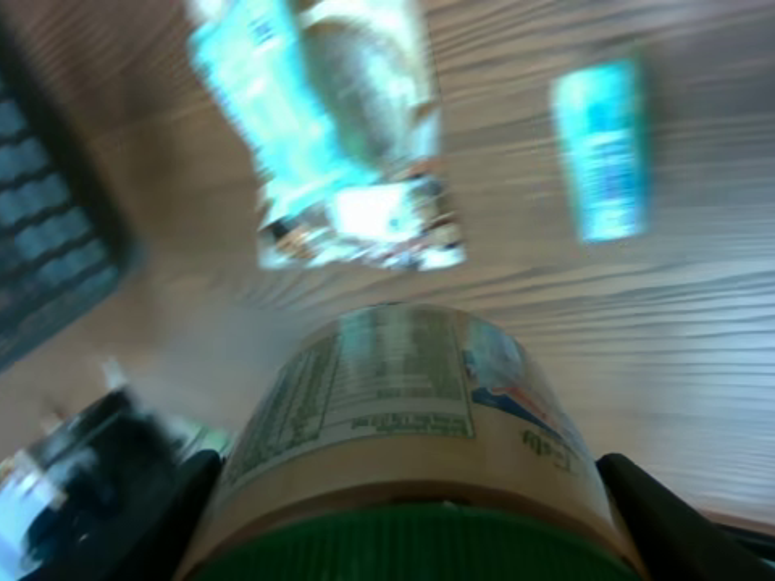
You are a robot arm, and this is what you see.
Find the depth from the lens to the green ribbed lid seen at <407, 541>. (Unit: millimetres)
approx. 56mm
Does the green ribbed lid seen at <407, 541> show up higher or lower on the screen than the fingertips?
lower
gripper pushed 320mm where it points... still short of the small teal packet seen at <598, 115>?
no
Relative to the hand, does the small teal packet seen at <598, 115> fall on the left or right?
right
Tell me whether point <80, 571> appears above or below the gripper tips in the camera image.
below
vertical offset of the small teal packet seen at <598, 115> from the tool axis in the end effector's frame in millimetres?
up by 47mm
